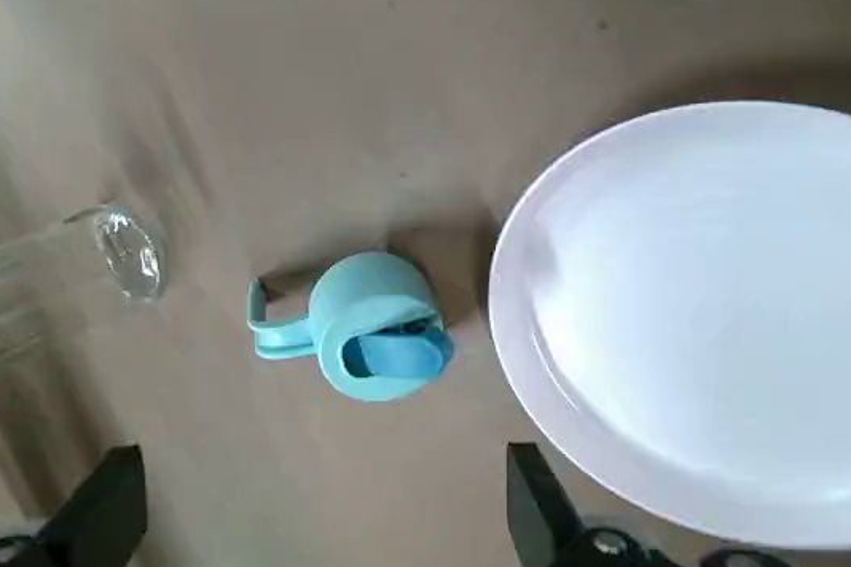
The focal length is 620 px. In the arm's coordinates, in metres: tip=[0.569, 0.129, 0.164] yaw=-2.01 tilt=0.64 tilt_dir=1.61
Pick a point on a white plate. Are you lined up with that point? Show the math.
White plate: pixel (682, 277)
Going straight down, the gripper lands at: (530, 249)
Gap right in the picture ≈ 0.060 m
Gap up in the picture ≈ 0.000 m
Picture right, in the arm's axes = (cos(yaw), sin(yaw)) = (cos(-2.01), sin(-2.01)) = (-0.425, -0.905)
Picture up, in the arm's axes = (-sin(yaw), cos(yaw)) = (0.905, -0.425)
Move = gap right · picture right + gap up · picture up = 0.060 · (-0.425, -0.905) + 0.000 · (0.905, -0.425) = (-0.025, -0.054) m
Goal = tip + move = (0.569, 0.129) + (-0.025, -0.054) = (0.544, 0.075) m
Distance to move = √((-0.025)² + (-0.054)²) = 0.060 m
Lined up (within 0.02 m)? 0.060 ≥ 0.02, so no
